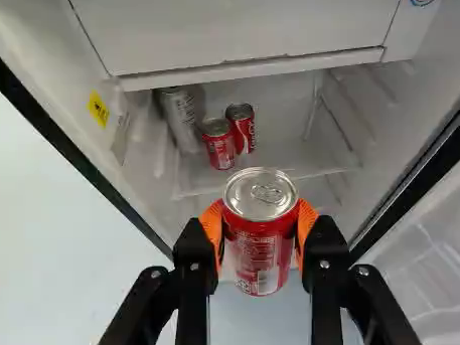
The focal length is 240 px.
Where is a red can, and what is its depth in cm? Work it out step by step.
Pixel: (215, 130)
Endpoints: (214, 119), (223, 169)
Apparent span = sqrt((223 - 214)^2 + (169 - 119)^2) = 51 px
Physical span ≈ 10.2 cm
Distance = focal length * physical span / apparent span = 240 * 10.2 / 51 = 48.0 cm
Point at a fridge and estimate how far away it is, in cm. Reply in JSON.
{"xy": [381, 54], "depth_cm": 31.6}
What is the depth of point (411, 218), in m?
0.323
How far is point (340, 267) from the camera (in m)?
0.131
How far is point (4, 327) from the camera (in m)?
0.646
